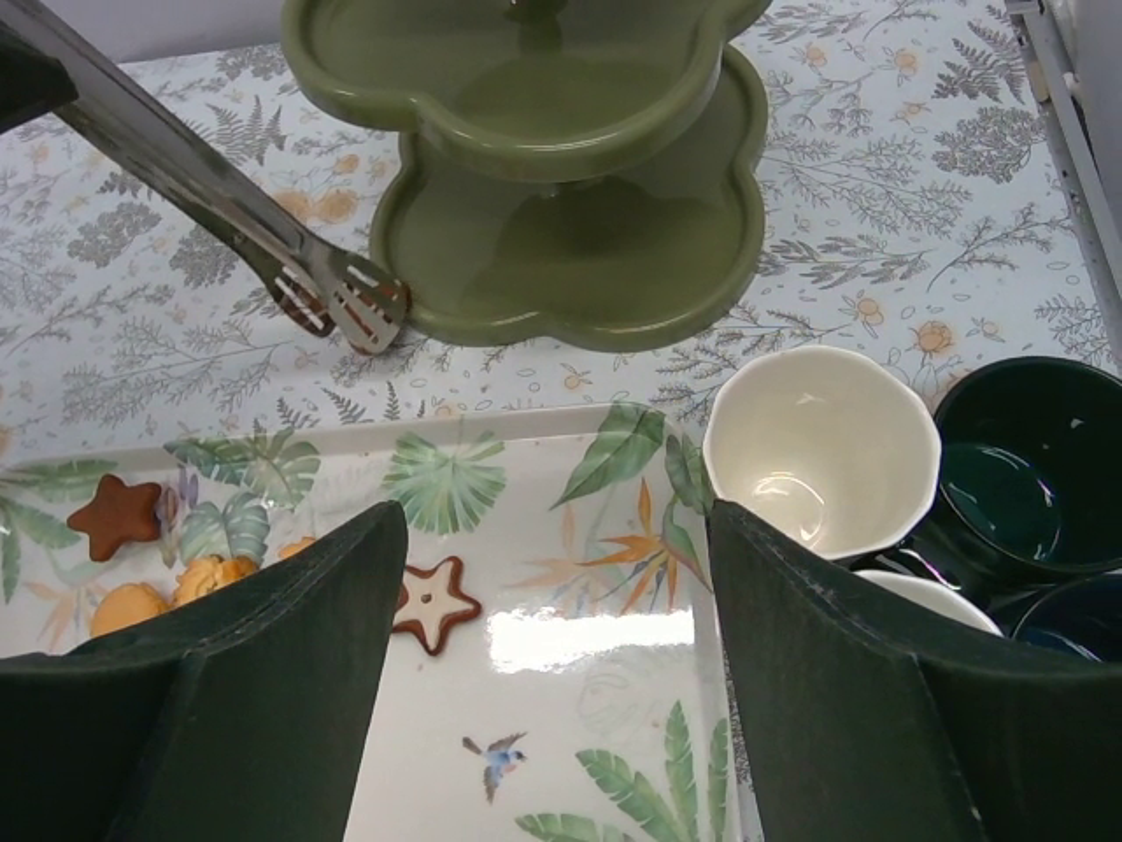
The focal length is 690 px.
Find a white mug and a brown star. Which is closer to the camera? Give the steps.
White mug: pixel (819, 442), depth ≈ 28.0 cm
Brown star: pixel (118, 516), depth ≈ 39.2 cm
Compare the depths: 28.0 < 39.2
Closer to the camera: white mug
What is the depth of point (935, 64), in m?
0.447
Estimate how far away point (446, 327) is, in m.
0.419
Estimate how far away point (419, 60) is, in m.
0.321
